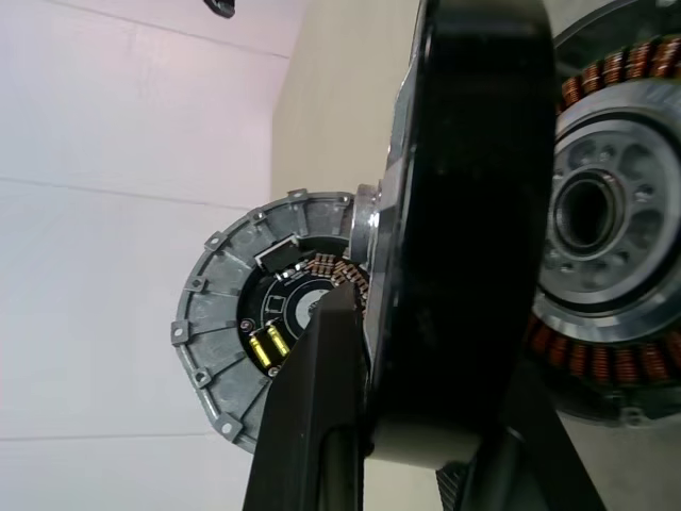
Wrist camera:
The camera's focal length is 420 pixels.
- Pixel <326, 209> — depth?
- 13.7cm
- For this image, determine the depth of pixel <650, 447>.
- 10.3cm
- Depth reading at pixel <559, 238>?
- 11.2cm
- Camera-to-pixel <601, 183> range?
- 10.2cm
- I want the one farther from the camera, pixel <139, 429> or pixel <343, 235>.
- pixel <139, 429>
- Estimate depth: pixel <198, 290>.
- 12.2cm
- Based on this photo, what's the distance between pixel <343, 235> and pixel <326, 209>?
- 1.1cm
